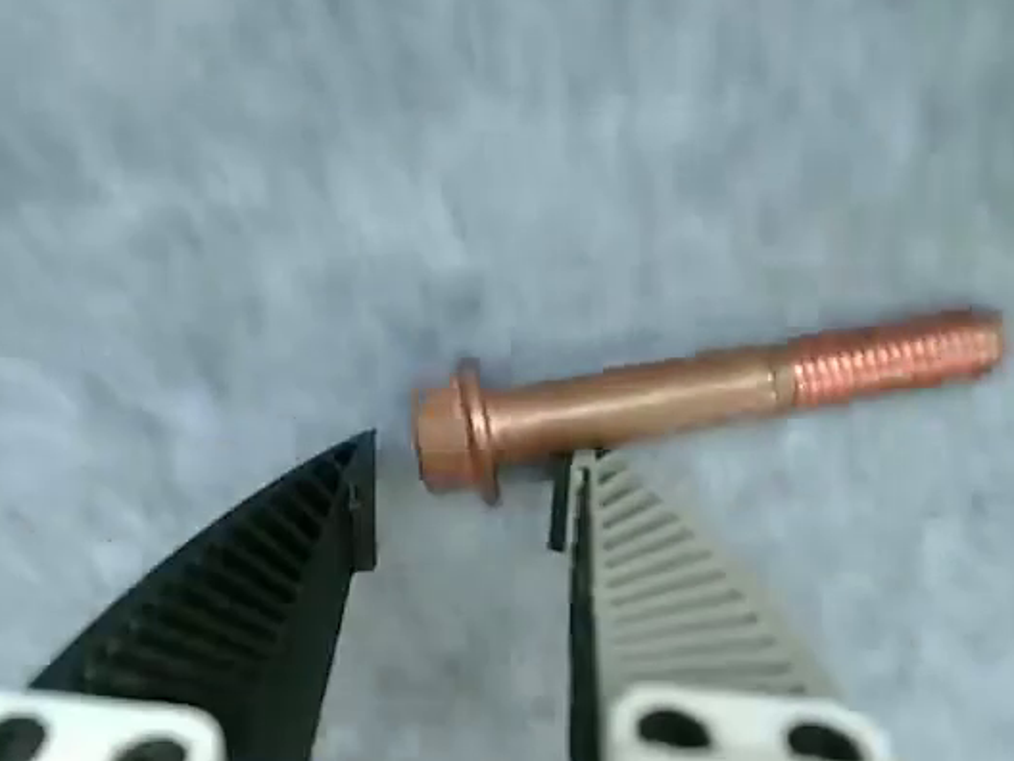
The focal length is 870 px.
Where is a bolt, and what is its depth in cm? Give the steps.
Location: (709, 392)
Opposite edges: (414, 438), (979, 377)
Size in the image = sqrt((979 - 414)^2 + (438 - 377)^2) = 568 px
Real size ≈ 7.5 cm
Depth = focal length * real size / size in the image = 870 * 7.5 / 568 = 11.5 cm
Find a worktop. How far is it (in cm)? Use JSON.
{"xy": [191, 154], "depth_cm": 10.6}
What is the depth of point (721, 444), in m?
0.12
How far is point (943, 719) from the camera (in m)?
0.14
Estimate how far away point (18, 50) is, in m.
0.10
